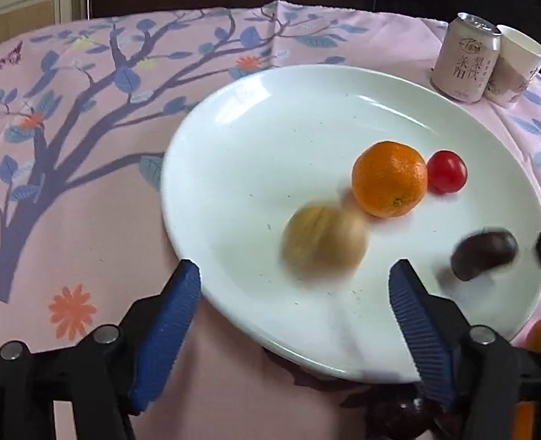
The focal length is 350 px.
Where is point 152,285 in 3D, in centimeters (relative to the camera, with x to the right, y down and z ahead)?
(-6.5, 3.7, 18.3)

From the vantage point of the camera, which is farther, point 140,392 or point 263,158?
point 263,158

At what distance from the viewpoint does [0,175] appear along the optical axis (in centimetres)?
22.2

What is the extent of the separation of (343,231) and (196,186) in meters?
0.092

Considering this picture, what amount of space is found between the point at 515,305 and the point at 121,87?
0.357 metres

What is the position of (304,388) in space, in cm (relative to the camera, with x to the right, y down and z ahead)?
(1.5, 8.3, 15.6)

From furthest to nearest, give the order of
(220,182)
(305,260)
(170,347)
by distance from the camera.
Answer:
(220,182) → (305,260) → (170,347)

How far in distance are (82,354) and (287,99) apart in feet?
0.801

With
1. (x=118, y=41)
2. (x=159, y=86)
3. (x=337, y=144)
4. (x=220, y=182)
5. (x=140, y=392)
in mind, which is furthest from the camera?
(x=118, y=41)

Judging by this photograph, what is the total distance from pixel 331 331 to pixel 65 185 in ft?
0.668

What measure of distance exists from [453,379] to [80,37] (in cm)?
49.4

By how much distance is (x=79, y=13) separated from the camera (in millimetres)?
771

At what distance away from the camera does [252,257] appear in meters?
0.192

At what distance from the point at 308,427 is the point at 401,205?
0.132 metres

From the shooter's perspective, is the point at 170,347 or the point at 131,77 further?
the point at 131,77

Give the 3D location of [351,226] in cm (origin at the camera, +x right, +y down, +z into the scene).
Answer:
(3.9, 0.3, 16.5)

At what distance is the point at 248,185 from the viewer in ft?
0.738

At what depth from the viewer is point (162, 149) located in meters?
0.246

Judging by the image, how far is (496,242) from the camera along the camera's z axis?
15.7 cm

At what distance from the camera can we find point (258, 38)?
0.367m

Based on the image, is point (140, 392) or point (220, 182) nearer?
point (140, 392)

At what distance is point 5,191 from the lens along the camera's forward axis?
0.702 ft

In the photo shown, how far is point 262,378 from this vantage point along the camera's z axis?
15.9 cm
